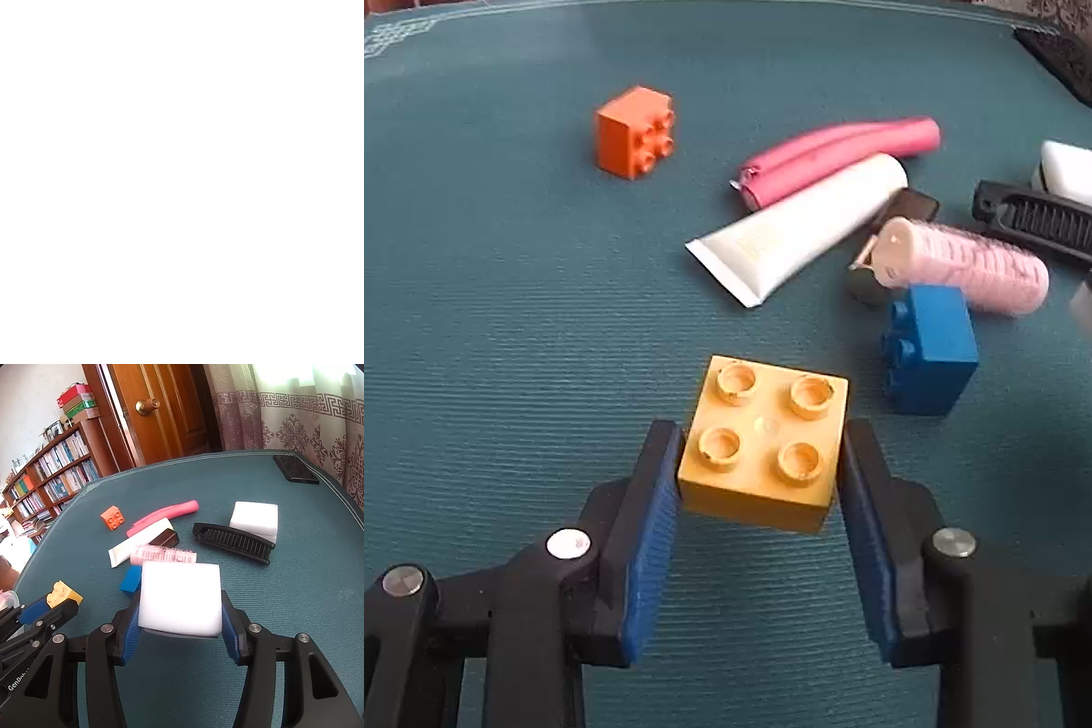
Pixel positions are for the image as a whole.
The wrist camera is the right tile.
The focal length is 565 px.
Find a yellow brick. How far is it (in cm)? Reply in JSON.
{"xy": [763, 455], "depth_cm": 10.7}
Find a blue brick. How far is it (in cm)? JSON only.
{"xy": [931, 350], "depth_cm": 16.1}
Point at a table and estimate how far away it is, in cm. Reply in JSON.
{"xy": [404, 309], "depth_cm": 19.1}
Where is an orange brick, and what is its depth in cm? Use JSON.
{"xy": [637, 130], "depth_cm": 23.7}
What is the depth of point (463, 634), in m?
0.061
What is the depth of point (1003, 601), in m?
0.061
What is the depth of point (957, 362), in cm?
16.0
